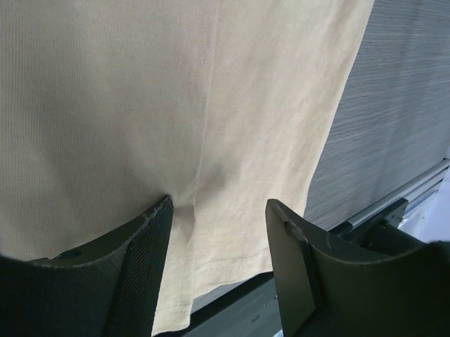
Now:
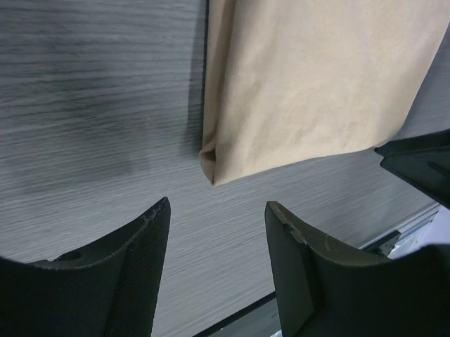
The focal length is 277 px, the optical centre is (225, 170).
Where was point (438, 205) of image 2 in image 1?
[445, 168]
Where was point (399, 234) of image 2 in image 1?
[406, 202]
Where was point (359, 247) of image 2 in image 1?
[362, 217]
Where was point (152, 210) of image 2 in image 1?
on the gripper
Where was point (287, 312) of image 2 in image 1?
on the gripper
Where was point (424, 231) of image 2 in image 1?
[431, 203]
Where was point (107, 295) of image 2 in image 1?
on the gripper
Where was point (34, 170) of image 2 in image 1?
out of view
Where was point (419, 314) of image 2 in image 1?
on the gripper
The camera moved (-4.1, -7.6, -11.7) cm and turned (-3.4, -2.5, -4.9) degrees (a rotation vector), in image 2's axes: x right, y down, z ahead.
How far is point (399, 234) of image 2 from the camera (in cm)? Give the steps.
In image 1: (406, 202)
Lens distortion: small
With the camera's turn undone = (406, 202) rotated by (3.4, 2.5, 4.9) degrees = (420, 202)
Disparity in y = 202 - 234 = -32 px
Pixels from centre = 202 - 170 = 32 px
Depth = (focal length · move down - pixels from centre · move ahead) / disparity = (277 · (-7.6) - 32 · (-11.7)) / (-32) = (-2105.2 - (-374.4)) / (-32) = -1730.8 / (-32) = 54.1 cm
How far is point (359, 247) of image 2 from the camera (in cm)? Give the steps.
In image 1: (362, 217)
Lens distortion: small
With the camera's turn undone = (362, 217) rotated by (3.4, 2.5, 4.9) degrees = (372, 213)
Disparity in y = 213 - 247 = -34 px
Pixels from centre = 213 - 170 = 43 px
Depth = (focal length · move down - pixels from centre · move ahead) / disparity = (277 · (-7.6) - 43 · (-11.7)) / (-34) = (-2105.2 - (-503.1)) / (-34) = -1602.1 / (-34) = 47.1 cm
